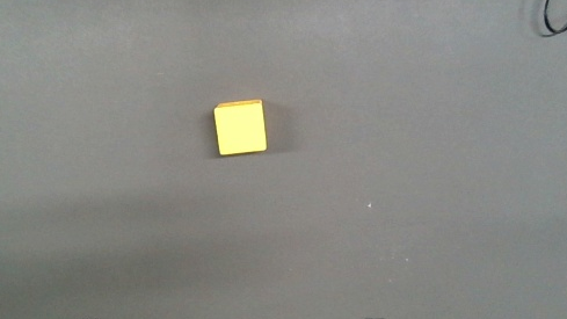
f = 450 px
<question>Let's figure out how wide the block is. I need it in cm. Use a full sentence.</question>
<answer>In reality, the block is 5.0 cm wide.</answer>
